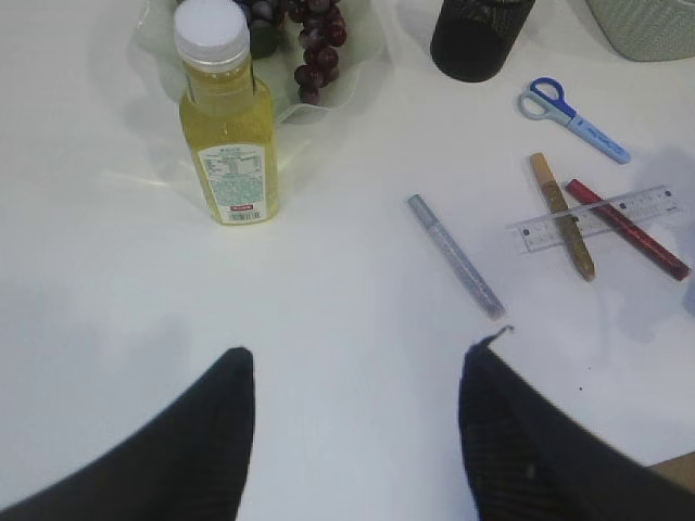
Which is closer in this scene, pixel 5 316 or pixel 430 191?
pixel 5 316

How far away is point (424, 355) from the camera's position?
17.07 inches

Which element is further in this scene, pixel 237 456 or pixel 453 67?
pixel 453 67

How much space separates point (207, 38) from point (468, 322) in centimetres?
29.7

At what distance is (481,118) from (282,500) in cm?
38.5

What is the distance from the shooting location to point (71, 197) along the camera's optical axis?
0.454 m

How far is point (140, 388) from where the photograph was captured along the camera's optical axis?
1.318 ft

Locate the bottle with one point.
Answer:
(226,121)

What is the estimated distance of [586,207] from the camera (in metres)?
0.495

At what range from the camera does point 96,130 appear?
48.0 cm

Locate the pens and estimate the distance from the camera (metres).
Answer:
[456, 255], 0.460 metres

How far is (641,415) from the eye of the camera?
1.423 ft

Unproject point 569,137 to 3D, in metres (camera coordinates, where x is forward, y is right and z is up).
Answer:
(0.533, 0.219, 0.105)

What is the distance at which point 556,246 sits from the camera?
48.3 centimetres

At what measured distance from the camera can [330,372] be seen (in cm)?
42.0

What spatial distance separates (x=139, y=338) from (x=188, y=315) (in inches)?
1.55

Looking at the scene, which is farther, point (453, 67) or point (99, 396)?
point (453, 67)

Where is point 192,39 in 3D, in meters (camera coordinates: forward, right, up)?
(0.281, -0.081, 0.106)

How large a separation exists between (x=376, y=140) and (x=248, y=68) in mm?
213
